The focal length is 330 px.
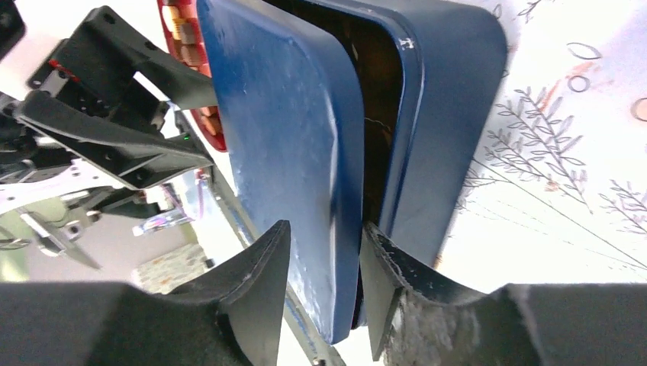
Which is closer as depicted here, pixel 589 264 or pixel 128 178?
pixel 589 264

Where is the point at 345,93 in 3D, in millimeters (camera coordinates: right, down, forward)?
(6, -32, 112)

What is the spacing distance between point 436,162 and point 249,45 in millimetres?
104

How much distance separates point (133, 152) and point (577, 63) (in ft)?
0.909

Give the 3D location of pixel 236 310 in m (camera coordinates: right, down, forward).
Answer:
(-0.017, 0.023, 0.062)

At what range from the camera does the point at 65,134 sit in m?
0.221

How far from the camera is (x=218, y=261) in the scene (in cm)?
90.1

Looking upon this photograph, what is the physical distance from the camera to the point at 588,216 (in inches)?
5.12

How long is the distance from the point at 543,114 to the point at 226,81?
179mm

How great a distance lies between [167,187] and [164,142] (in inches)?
57.49

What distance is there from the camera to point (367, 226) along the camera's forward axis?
13.2 cm

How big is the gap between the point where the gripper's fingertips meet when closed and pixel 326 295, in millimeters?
52

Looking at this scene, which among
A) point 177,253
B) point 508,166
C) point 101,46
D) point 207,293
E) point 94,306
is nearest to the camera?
point 94,306

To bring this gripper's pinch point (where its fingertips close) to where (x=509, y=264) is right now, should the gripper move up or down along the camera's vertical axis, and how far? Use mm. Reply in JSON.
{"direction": "down", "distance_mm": 21}

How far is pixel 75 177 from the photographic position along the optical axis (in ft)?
1.738

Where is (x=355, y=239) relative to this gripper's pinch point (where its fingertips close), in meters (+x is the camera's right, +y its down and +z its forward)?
(0.014, 0.005, 0.001)

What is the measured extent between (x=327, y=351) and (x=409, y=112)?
0.386m

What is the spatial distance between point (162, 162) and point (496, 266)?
24.8cm

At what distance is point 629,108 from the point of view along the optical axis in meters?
0.110

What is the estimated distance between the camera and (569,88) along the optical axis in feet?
0.401

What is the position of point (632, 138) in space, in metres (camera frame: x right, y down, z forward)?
(0.105, -0.017, 0.112)

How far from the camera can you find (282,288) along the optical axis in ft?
0.388

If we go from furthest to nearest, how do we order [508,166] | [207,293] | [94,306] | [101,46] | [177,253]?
[177,253], [101,46], [508,166], [207,293], [94,306]

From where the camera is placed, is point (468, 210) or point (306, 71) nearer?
point (306, 71)

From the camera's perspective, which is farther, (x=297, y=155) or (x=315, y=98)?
(x=297, y=155)

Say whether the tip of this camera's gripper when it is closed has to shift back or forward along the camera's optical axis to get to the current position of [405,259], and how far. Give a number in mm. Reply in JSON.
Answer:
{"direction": "back", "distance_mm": 53}

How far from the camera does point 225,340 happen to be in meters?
0.058
